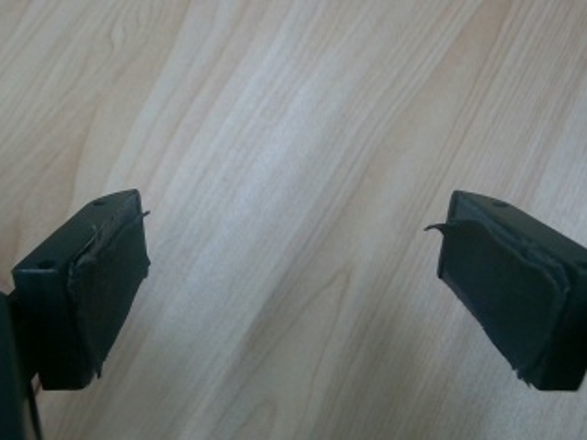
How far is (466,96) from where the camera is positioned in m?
0.155

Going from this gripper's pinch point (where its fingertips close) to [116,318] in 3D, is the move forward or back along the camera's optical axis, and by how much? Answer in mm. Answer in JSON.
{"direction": "back", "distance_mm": 30}

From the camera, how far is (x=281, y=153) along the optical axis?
0.515ft

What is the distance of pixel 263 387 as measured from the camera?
0.420ft

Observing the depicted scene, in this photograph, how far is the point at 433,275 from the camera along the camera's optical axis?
0.440ft

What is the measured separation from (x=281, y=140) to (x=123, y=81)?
0.281 feet

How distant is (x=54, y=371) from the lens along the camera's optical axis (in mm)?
70

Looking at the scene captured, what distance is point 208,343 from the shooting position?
13.5 cm

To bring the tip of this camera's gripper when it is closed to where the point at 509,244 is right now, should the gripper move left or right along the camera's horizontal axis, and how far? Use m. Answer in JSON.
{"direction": "right", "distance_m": 0.041}

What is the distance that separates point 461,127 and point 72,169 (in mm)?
160

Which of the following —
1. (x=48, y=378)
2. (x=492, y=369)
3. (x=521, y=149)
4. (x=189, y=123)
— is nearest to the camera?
(x=48, y=378)

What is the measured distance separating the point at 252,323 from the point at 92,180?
3.68 inches

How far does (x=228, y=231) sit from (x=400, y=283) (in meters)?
0.063

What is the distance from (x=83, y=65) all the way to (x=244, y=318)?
5.97 inches

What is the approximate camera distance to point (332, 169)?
15.2cm

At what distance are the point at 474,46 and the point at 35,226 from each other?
0.636 ft

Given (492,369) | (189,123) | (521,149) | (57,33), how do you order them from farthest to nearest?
(57,33)
(189,123)
(521,149)
(492,369)

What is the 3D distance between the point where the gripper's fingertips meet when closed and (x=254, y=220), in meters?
0.040

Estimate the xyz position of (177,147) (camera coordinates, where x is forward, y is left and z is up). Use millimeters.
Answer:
(164, 49, 30)

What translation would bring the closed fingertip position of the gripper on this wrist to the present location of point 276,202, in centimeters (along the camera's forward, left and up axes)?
(3.8, 0.8, 0.9)

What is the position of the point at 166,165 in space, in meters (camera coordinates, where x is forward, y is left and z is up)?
(0.162, 0.053, 0.022)

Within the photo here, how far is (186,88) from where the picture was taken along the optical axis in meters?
0.175

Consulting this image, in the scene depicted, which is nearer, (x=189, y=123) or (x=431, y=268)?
(x=431, y=268)

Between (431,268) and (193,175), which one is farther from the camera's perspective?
(193,175)

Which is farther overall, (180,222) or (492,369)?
(180,222)

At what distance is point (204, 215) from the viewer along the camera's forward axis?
15.2 centimetres

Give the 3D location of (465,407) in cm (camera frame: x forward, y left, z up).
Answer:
(12.0, -5.0, -5.5)
